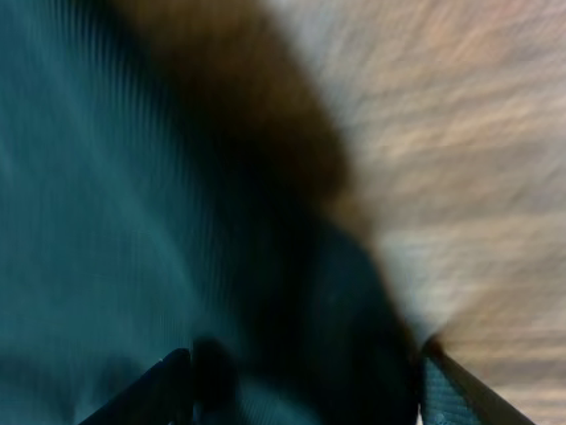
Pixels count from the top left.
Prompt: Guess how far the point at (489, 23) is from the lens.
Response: 6.2 centimetres

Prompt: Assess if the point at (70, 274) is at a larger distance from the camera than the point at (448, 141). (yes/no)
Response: yes

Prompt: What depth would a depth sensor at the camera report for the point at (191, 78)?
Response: 8.4 centimetres

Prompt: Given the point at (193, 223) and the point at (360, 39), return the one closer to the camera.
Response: the point at (360, 39)

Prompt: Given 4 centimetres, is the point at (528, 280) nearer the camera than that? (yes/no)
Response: no

